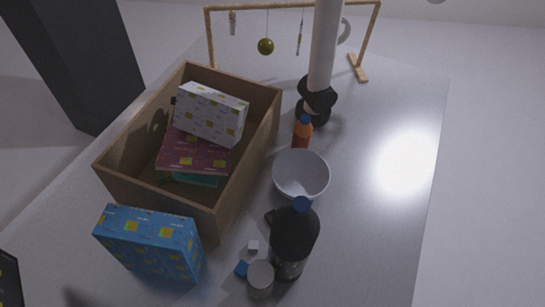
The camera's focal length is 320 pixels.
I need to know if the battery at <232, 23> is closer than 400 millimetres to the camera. nope
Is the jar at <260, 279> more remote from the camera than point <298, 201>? yep
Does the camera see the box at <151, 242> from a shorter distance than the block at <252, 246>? yep
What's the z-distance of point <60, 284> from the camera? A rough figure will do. 717 millimetres
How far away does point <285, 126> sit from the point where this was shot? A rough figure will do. 1027 millimetres
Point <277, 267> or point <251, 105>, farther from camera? point <251, 105>
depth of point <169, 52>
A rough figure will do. 2516 millimetres
